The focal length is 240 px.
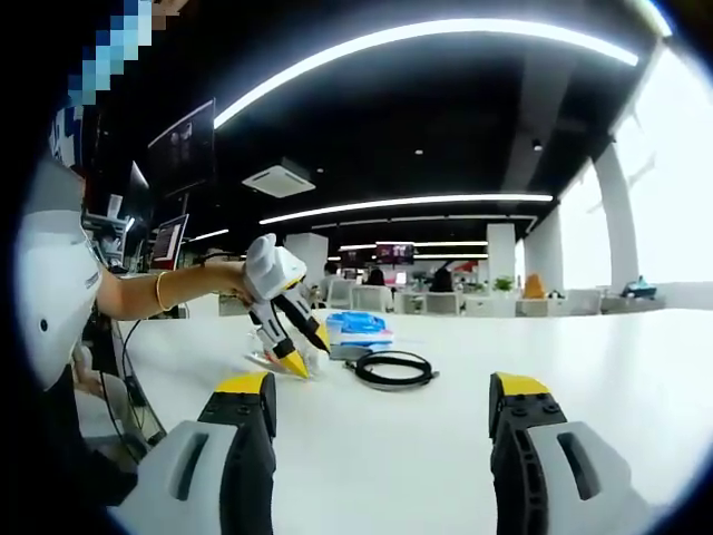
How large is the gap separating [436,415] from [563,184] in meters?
4.774

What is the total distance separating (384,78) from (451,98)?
0.737 m

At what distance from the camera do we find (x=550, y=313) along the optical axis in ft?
8.636

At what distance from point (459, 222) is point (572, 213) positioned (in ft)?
8.888

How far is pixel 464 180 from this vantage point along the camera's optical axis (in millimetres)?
3688

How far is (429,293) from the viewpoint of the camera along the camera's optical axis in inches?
113.93

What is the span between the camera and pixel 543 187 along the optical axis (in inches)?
136.37

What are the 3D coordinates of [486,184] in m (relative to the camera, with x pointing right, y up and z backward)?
(1.919, 1.558, -3.750)

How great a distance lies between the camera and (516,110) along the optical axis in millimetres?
1865

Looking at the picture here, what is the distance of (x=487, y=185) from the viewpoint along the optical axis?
3.778 metres

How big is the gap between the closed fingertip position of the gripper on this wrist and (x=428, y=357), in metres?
0.370

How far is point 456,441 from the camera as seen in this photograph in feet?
0.557

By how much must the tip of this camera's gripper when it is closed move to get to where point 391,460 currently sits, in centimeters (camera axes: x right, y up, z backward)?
(-0.1, -10.0, -2.1)

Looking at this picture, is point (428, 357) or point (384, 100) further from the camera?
point (384, 100)

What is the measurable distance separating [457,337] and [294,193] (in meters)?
4.204

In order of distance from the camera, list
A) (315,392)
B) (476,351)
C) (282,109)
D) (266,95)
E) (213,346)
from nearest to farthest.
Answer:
1. (315,392)
2. (213,346)
3. (476,351)
4. (266,95)
5. (282,109)

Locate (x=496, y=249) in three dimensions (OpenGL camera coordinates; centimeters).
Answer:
(279.8, 53.1, -518.0)

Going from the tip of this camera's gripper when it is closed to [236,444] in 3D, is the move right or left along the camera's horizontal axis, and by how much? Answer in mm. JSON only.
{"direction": "left", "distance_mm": 57}

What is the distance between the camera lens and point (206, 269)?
28.7 centimetres

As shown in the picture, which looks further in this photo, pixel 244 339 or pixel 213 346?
pixel 244 339

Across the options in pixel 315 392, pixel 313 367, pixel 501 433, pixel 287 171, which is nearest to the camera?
pixel 501 433

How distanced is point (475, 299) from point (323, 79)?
336.1 centimetres

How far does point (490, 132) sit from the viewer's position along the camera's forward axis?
7.765ft

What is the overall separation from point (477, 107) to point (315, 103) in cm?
178.6

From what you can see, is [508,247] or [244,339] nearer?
[244,339]

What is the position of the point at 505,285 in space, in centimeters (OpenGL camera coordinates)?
(207.2, -24.0, -351.7)

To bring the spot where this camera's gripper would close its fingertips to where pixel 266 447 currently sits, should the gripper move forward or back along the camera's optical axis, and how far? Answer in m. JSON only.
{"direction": "back", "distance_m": 0.064}
